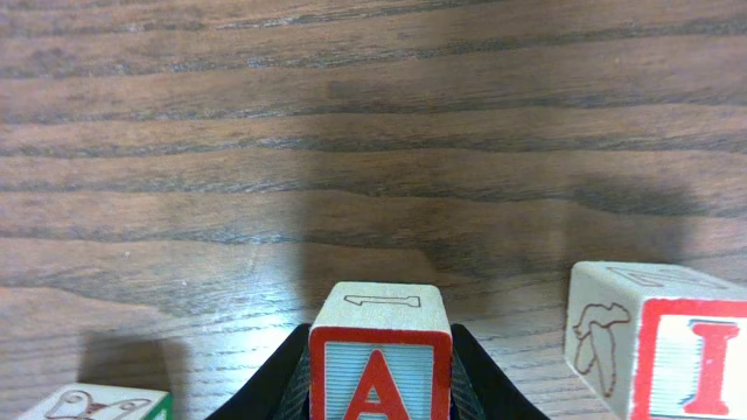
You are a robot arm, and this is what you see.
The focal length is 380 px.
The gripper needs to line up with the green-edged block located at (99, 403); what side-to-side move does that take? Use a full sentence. Measured sideways from the fingers, the position of the green-edged block located at (99, 403) is 7.5 cm left.
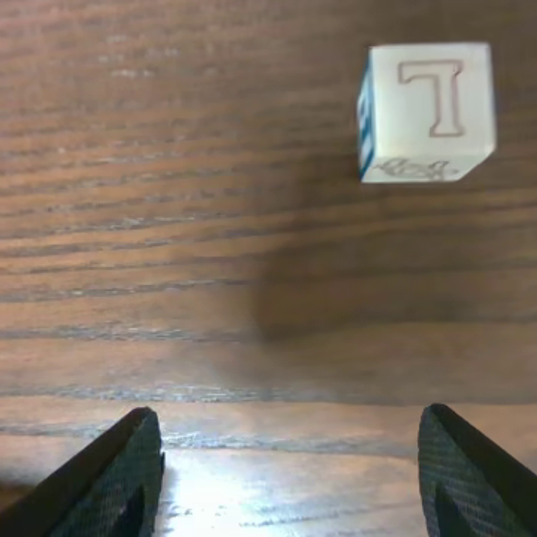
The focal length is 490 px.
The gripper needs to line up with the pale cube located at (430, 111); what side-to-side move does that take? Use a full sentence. Measured sideways from the fingers, the position of the pale cube located at (430, 111) is 3.7 cm right.
